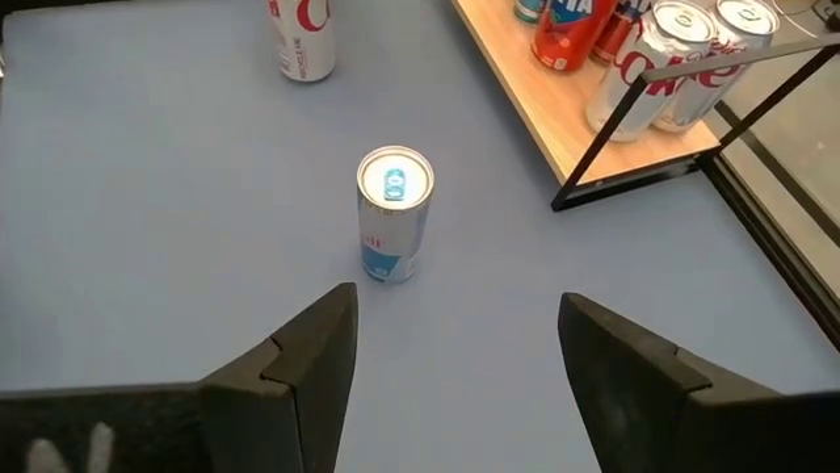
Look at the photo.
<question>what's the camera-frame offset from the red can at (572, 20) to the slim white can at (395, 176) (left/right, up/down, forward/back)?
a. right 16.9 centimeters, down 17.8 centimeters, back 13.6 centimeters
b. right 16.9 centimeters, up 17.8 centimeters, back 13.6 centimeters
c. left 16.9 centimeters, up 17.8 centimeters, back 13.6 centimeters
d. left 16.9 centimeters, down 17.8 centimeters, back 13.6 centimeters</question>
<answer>d</answer>
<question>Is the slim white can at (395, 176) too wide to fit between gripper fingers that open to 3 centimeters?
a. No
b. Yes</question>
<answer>b</answer>
